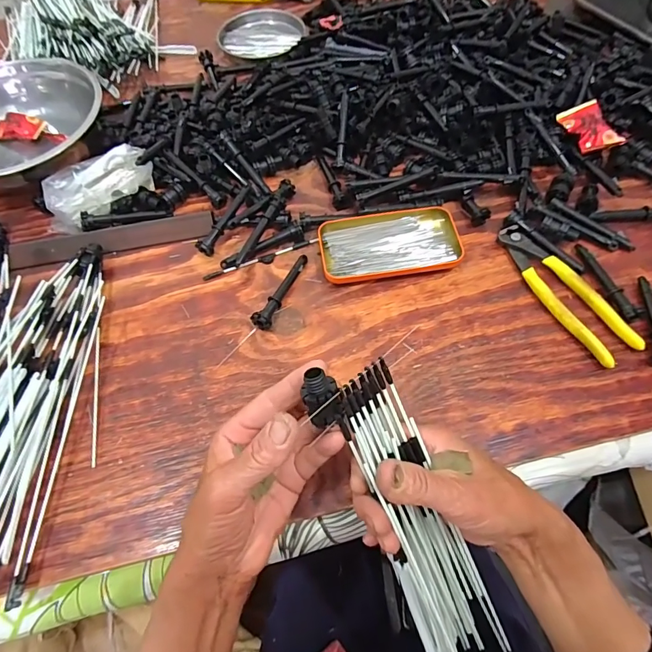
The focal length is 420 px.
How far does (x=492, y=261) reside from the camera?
1.487ft

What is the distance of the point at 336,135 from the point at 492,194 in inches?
8.02

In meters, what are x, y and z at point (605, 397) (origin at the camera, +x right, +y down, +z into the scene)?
(0.248, 0.063, 0.381)

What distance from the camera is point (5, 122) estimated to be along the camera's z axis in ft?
1.857

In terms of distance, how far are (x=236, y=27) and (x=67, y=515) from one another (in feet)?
2.423

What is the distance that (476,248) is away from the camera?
0.464 metres

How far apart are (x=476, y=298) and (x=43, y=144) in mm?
617

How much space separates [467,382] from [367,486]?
0.523 feet

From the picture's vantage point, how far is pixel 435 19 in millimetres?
616

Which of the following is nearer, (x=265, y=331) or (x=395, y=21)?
(x=265, y=331)

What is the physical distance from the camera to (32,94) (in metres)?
0.557

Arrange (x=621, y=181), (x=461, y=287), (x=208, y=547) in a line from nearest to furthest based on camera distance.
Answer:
(x=208, y=547), (x=461, y=287), (x=621, y=181)

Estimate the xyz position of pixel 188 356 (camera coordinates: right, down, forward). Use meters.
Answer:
(-0.134, 0.030, 0.411)

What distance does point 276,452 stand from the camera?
0.801 ft

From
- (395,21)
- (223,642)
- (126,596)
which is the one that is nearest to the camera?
(223,642)

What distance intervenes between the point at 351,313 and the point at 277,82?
36.8cm

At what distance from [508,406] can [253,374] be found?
232 mm

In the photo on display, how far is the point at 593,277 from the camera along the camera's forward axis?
0.433m

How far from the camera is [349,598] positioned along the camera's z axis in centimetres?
47.9

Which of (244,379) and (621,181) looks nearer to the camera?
(244,379)

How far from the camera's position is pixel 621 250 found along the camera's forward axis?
452 mm

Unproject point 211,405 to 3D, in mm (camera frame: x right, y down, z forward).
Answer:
(-105, 73, 386)

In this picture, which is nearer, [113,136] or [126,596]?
[126,596]
